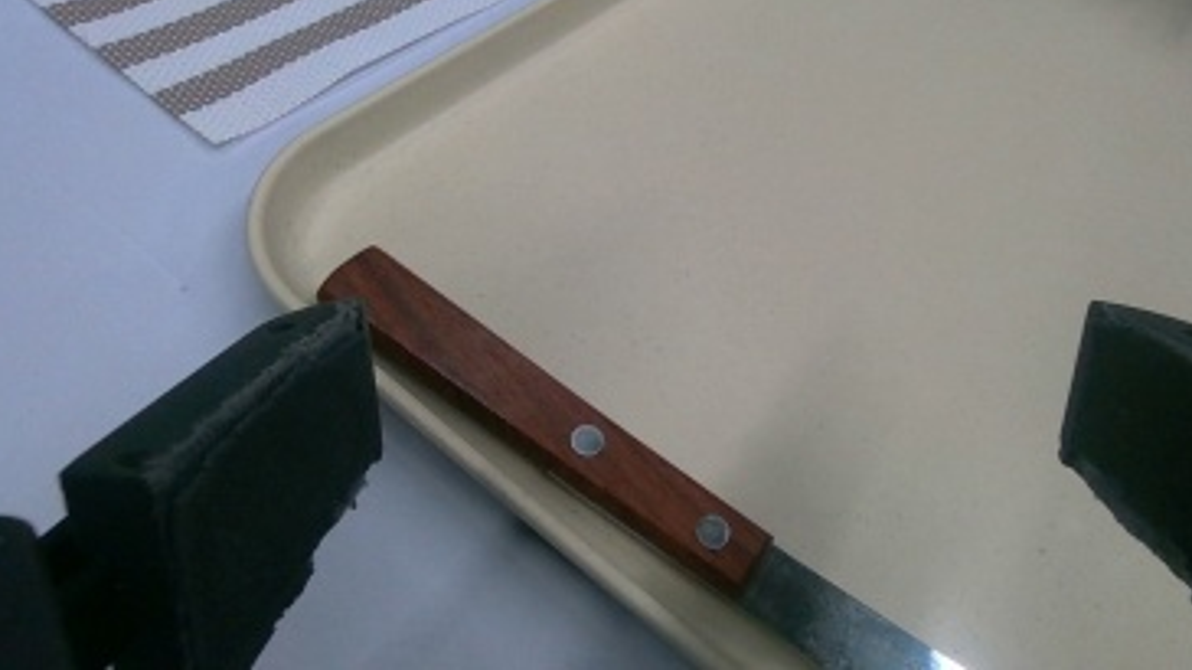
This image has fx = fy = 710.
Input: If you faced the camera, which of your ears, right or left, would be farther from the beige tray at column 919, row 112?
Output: right
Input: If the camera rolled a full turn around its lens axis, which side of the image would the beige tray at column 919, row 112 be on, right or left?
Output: right
